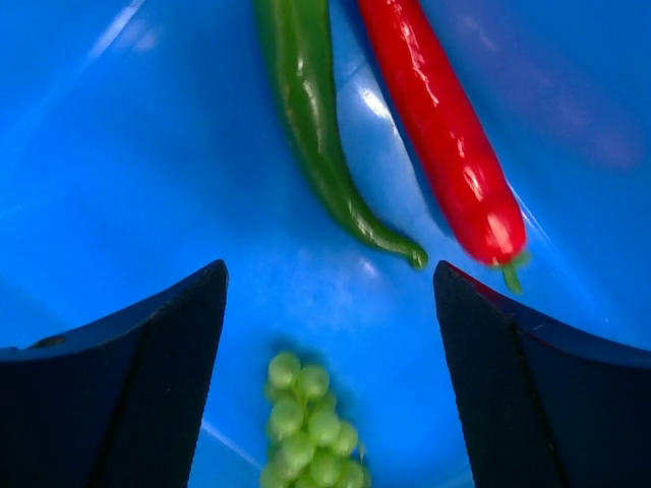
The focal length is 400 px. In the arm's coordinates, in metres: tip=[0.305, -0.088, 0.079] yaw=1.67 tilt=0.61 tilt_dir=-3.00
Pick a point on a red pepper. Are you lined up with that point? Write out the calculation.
Red pepper: pixel (455, 153)
Spot straight below the gripper: (332, 243)
Offset right in the image ≈ 0.054 m
Offset up in the image ≈ 0.049 m
Image right, in the arm's axes = (cos(yaw), sin(yaw)) = (cos(1.67), sin(1.67)) = (-0.099, 0.995)
Image up, in the arm's axes = (-sin(yaw), cos(yaw)) = (-0.995, -0.099)
Move = offset right * image right + offset up * image up = 0.054 * (-0.099, 0.995) + 0.049 * (-0.995, -0.099) = (-0.054, 0.049) m
Goal = tip + move = (0.305, -0.088) + (-0.054, 0.049) = (0.251, -0.039) m
Distance to move = sqrt((-0.054)^2 + 0.049^2) = 0.073 m
Lined up (within 0.02 m)? 0.073 >= 0.02, so no
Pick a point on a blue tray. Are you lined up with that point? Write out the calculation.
Blue tray: pixel (148, 168)
Spot straight below the gripper: (332, 243)
Offset right in the image ≈ -0.092 m
Offset up in the image ≈ 0.040 m
Image right, in the arm's axes = (cos(yaw), sin(yaw)) = (cos(1.67), sin(1.67)) = (-0.099, 0.995)
Image up, in the arm's axes = (-sin(yaw), cos(yaw)) = (-0.995, -0.099)
Move = offset right * image right + offset up * image up = -0.092 * (-0.099, 0.995) + 0.040 * (-0.995, -0.099) = (-0.031, -0.096) m
Goal = tip + move = (0.305, -0.088) + (-0.031, -0.096) = (0.274, -0.184) m
Distance to move = sqrt((-0.031)^2 + (-0.096)^2) = 0.101 m
Lined up (within 0.02 m)? 0.101 >= 0.02, so no
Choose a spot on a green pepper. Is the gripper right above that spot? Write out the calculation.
Green pepper: pixel (295, 25)
Spot straight below the gripper: (332, 243)
Offset right in the image ≈ -0.013 m
Offset up in the image ≈ 0.098 m
Image right, in the arm's axes = (cos(yaw), sin(yaw)) = (cos(1.67), sin(1.67)) = (-0.099, 0.995)
Image up, in the arm's axes = (-sin(yaw), cos(yaw)) = (-0.995, -0.099)
Move = offset right * image right + offset up * image up = -0.013 * (-0.099, 0.995) + 0.098 * (-0.995, -0.099) = (-0.096, -0.023) m
Goal = tip + move = (0.305, -0.088) + (-0.096, -0.023) = (0.209, -0.111) m
Distance to move = sqrt((-0.096)^2 + (-0.023)^2) = 0.099 m
Lined up (within 0.02 m)? 0.099 >= 0.02, so no
